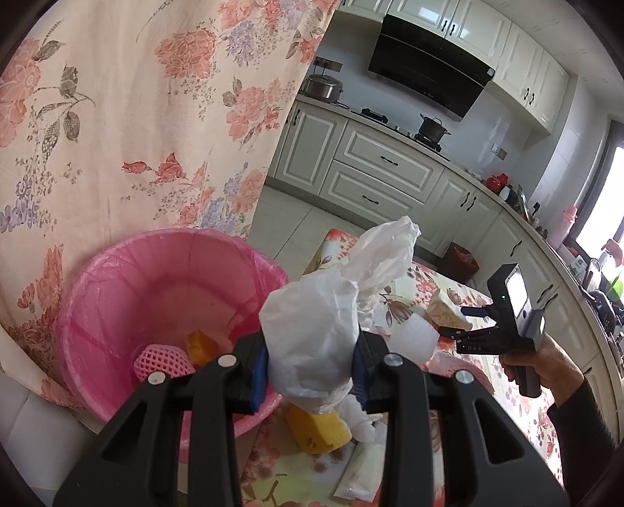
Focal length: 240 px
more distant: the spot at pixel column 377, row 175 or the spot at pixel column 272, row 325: the spot at pixel column 377, row 175
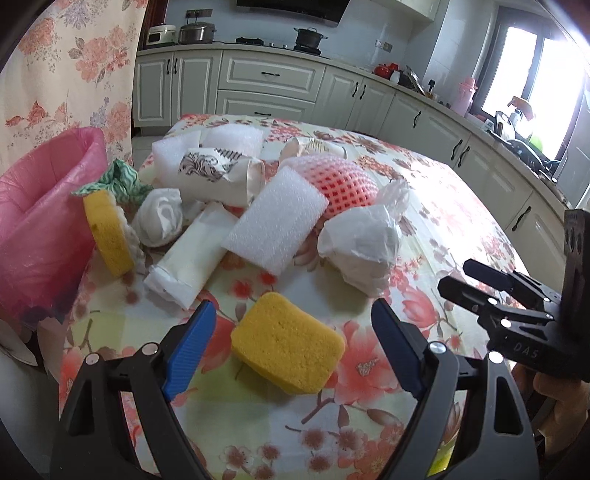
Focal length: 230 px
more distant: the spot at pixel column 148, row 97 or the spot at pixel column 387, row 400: the spot at pixel column 148, row 97
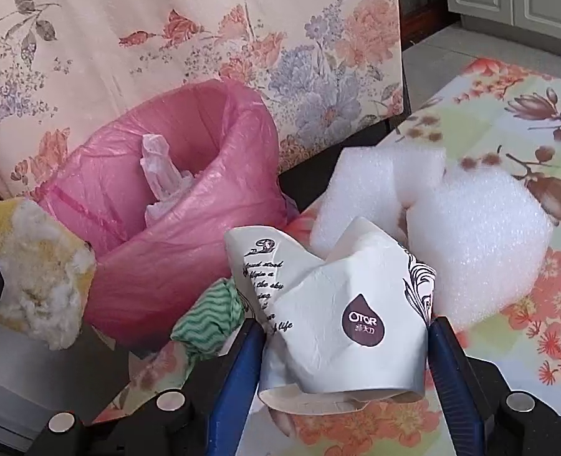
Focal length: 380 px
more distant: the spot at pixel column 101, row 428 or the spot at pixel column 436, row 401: the spot at pixel column 436, row 401
